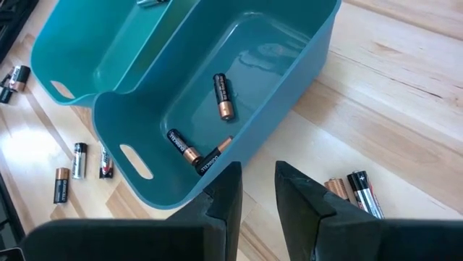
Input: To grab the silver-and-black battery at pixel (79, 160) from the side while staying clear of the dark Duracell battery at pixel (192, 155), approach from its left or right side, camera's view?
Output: left
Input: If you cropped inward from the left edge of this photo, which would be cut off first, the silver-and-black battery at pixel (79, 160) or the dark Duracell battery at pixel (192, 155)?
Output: the silver-and-black battery
